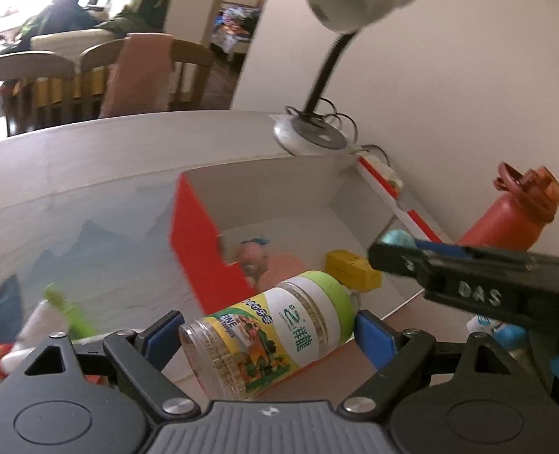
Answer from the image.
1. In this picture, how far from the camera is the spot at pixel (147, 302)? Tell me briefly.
From the lens, the spot at pixel (147, 302) is about 29.3 centimetres away.
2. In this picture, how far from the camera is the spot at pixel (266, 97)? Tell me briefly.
From the lens, the spot at pixel (266, 97) is about 103.2 centimetres away.
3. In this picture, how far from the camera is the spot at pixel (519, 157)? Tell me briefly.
From the lens, the spot at pixel (519, 157) is about 48.3 centimetres away.
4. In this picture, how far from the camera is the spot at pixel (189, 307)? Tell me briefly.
From the lens, the spot at pixel (189, 307) is about 30.8 centimetres away.
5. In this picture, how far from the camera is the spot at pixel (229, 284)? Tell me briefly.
From the lens, the spot at pixel (229, 284) is about 24.6 centimetres away.
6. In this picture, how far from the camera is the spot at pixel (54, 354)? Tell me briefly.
From the lens, the spot at pixel (54, 354) is about 7.5 centimetres away.
